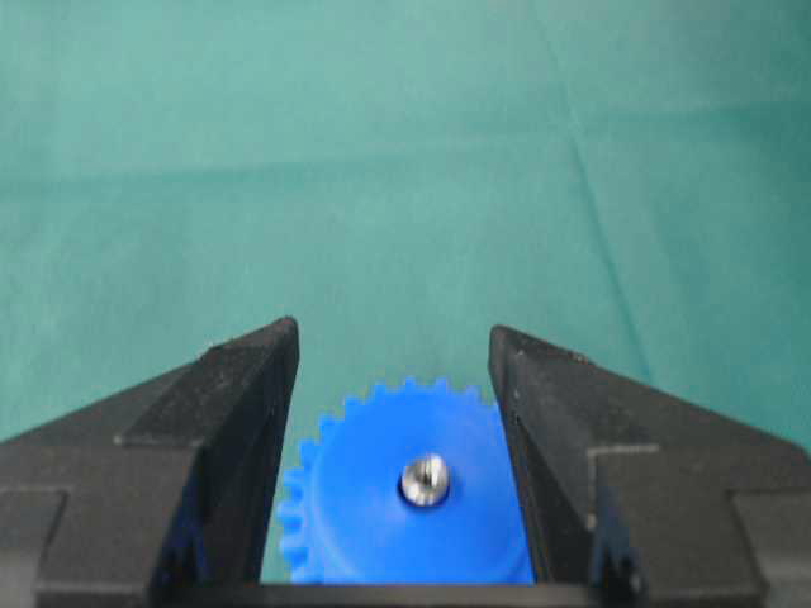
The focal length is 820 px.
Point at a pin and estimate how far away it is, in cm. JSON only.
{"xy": [425, 479], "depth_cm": 21.2}
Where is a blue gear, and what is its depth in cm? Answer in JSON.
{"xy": [382, 508], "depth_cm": 20.9}
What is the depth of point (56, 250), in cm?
31.0
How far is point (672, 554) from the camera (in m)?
0.080
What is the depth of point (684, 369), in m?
0.278
